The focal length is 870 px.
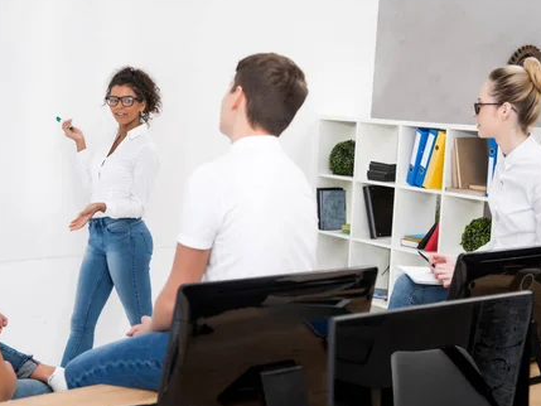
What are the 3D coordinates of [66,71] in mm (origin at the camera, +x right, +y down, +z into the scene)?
(-1143, -738, 4846)

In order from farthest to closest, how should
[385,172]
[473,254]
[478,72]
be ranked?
[478,72] → [385,172] → [473,254]

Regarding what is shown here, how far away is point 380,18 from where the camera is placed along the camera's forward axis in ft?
22.2

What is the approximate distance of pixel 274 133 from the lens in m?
2.53

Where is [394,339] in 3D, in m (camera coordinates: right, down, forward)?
(0.24, 0.26, 1.69)

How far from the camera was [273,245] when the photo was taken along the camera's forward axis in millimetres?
2385

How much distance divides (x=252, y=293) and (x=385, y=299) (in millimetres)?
4088

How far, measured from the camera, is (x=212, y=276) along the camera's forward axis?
7.84 feet

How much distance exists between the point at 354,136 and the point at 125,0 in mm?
2023

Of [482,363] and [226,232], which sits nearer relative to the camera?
[482,363]

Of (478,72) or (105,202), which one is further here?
(478,72)

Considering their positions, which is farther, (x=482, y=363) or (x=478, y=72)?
(x=478, y=72)

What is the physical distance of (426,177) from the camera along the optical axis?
18.0 feet

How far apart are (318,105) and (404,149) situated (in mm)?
826

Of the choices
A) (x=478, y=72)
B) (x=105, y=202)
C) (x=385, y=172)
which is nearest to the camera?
(x=105, y=202)

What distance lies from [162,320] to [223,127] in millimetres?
628

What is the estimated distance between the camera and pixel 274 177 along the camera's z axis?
94.6 inches

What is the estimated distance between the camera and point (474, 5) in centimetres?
753

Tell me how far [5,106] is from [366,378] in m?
3.48

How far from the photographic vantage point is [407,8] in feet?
22.8

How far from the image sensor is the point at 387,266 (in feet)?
20.0

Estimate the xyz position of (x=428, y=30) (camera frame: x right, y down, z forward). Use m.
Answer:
(1.27, -1.39, 7.14)

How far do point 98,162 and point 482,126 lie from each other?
6.82 feet
